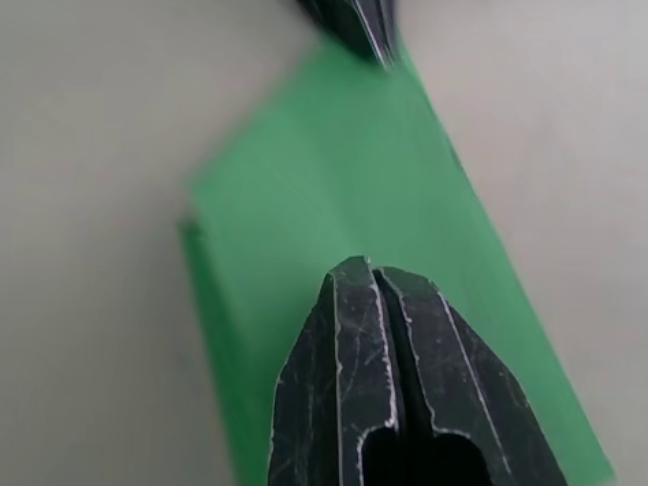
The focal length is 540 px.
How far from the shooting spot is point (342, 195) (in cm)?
11.9

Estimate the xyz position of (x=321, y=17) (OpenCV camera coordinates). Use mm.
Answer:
(-1, -61, 141)

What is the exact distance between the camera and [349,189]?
0.394 feet

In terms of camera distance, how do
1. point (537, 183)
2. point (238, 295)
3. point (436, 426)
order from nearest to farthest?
point (436, 426) < point (238, 295) < point (537, 183)

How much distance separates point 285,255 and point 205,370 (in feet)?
0.09

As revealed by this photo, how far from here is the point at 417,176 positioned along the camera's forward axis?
0.12m

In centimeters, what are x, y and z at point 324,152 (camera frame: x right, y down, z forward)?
(0.0, -2.1, 12.4)

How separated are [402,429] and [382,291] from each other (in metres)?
0.02

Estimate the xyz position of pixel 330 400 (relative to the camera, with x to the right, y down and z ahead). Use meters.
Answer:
(0.001, 0.018, 0.062)

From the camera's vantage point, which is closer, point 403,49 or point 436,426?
point 436,426

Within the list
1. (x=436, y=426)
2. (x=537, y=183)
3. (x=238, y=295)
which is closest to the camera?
(x=436, y=426)

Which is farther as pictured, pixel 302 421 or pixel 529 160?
pixel 529 160

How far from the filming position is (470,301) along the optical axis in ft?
0.37

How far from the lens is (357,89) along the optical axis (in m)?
0.14

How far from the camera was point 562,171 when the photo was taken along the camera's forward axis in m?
0.14

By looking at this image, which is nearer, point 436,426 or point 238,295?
point 436,426

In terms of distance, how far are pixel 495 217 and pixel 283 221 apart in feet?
0.17

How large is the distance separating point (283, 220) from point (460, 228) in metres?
0.04

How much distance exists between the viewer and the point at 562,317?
0.395ft

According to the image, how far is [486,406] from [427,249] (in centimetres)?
5.9

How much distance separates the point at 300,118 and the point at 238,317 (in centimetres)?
5.1

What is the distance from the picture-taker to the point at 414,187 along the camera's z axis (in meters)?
0.12

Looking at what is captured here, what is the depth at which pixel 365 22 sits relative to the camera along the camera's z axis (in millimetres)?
134
